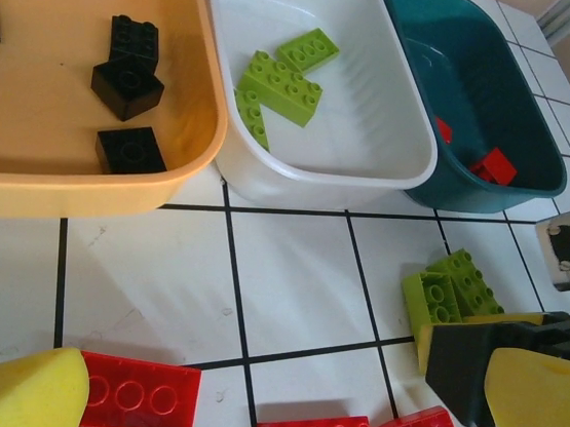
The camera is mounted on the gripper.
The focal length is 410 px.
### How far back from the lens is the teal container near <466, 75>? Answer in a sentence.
From where the picture was taken, the teal container near <466, 75> is about 0.468 m away.

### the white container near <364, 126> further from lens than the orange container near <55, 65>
yep

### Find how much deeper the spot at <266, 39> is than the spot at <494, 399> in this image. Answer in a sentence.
Subtracting the depth of the spot at <494, 399> from that of the spot at <266, 39> gives 0.275 m.

